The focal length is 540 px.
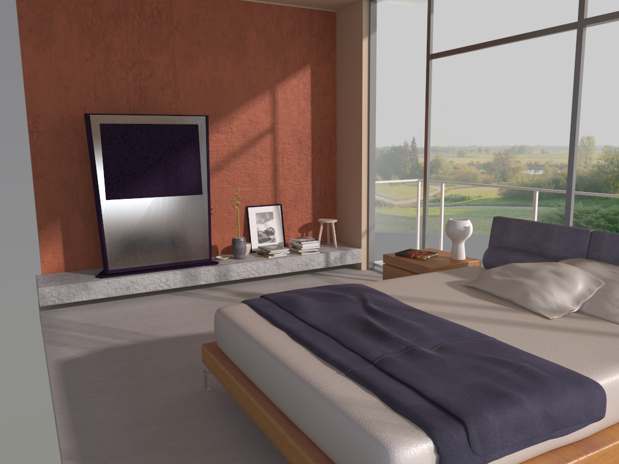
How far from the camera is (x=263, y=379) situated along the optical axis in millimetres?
2594

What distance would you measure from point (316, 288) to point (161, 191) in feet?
8.37

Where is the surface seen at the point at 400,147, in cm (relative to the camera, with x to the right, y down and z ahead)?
(387, -361, 2278)

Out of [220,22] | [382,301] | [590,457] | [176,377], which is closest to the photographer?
[590,457]

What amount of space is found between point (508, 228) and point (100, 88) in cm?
414

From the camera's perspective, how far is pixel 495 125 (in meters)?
21.9

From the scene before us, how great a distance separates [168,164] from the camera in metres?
5.46

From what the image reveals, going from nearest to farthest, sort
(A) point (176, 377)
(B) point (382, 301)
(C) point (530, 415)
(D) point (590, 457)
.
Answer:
(C) point (530, 415), (D) point (590, 457), (B) point (382, 301), (A) point (176, 377)

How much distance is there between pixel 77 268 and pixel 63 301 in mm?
634

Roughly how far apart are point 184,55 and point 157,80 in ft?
1.33

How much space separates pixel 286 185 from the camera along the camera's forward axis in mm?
6598

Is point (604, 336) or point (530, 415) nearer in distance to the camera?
point (530, 415)

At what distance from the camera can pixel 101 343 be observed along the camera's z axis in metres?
4.25

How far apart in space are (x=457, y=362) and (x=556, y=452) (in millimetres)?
506

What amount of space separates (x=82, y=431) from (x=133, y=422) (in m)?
0.27

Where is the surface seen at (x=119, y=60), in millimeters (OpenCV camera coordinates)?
(-1942, -1756, 5494)

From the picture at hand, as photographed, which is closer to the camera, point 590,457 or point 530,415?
point 530,415

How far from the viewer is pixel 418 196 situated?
6.87 metres

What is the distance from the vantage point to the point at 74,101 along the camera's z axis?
534 centimetres

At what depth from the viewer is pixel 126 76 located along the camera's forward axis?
5.55m

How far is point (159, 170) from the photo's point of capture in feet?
17.8

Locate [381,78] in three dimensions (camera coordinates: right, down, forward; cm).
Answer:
(300, -645, 2248)

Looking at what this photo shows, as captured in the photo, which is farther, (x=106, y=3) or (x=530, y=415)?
(x=106, y=3)
